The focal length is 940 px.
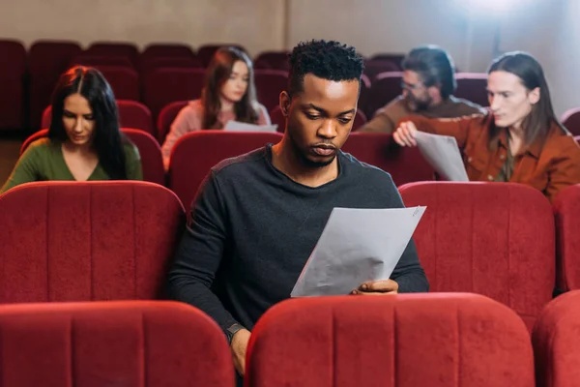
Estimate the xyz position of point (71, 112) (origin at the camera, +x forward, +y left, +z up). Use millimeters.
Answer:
(3160, 736, 271)

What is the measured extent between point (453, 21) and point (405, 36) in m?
0.51

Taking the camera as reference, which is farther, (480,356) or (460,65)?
(460,65)

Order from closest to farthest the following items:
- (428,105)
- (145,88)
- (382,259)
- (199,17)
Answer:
(382,259) → (428,105) → (145,88) → (199,17)

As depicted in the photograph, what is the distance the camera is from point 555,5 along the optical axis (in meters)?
6.69

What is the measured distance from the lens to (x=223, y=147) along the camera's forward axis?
332 centimetres

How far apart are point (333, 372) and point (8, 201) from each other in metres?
1.05

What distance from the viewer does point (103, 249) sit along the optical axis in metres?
2.23

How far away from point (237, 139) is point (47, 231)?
121cm

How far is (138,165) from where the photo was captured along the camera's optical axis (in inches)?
125

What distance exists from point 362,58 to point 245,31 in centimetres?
807

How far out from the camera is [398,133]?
3.24 metres

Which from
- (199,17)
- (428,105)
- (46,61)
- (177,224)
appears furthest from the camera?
(199,17)

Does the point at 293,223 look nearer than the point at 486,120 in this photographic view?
Yes

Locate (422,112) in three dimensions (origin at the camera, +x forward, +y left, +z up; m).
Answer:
(4.19, -0.59, 0.36)

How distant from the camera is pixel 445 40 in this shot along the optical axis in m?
9.37

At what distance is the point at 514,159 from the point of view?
3.13 meters

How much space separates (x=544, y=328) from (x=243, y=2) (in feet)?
28.2

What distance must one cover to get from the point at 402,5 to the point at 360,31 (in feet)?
1.64

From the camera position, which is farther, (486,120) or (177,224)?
(486,120)

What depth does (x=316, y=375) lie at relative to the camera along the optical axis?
1.48 m

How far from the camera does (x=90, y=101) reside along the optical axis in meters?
3.17

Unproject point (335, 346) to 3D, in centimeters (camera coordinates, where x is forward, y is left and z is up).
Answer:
(149, -7, -24)
